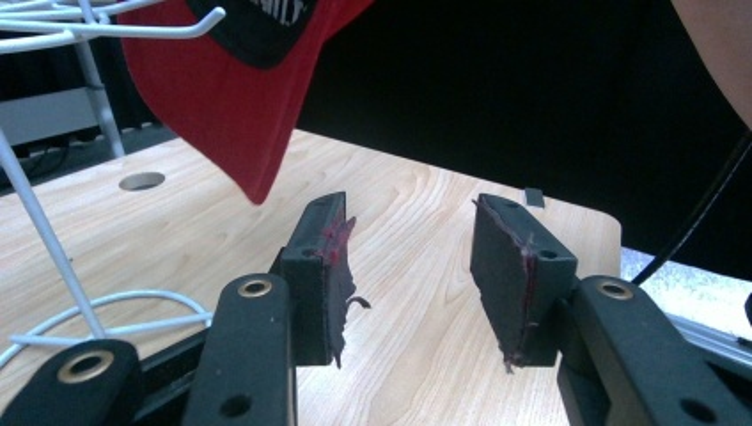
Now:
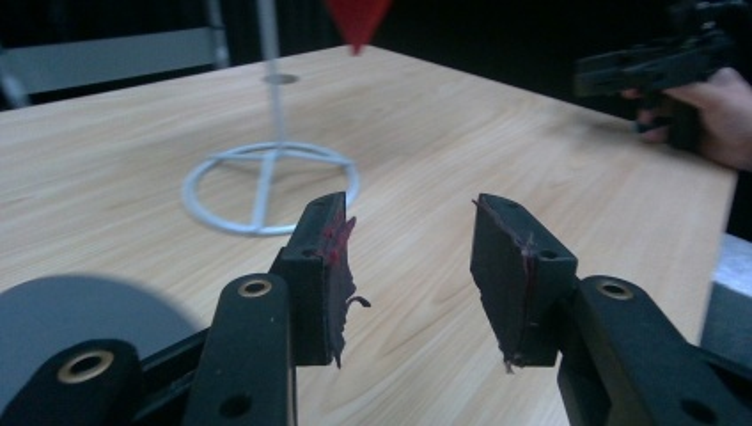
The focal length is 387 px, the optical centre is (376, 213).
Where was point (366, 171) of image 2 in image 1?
hidden
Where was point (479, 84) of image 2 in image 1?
[371, 159]
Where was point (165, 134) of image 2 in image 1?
out of view
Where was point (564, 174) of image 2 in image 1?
[459, 280]
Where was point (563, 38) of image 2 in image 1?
[456, 82]
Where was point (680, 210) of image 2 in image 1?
hidden
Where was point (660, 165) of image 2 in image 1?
hidden
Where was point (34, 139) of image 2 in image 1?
out of view
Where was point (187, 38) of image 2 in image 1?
[61, 101]
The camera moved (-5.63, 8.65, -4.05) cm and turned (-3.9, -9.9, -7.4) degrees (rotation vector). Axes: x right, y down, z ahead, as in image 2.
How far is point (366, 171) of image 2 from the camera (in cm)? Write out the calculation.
Match in image 1: hidden, so can't triangulate
Depth by eye ~ 34.9 cm
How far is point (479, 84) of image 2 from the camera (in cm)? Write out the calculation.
Match in image 1: (371, 159)
Lens distortion: small
With the camera's turn undone = (371, 159) rotated by (3.9, 9.9, 7.4) degrees = (448, 135)
Parallax in y = 135 - 84 = 51 px
Pixels from centre = 135 - 213 = -78 px
Depth = (focal length * move down - pixels from centre * move ahead) / parallax = (387 * 8.65 - (-78) * (-4.05)) / 51 = (3347.55 - 315.9) / 51 = 3031.65 / 51 = 59.4 cm
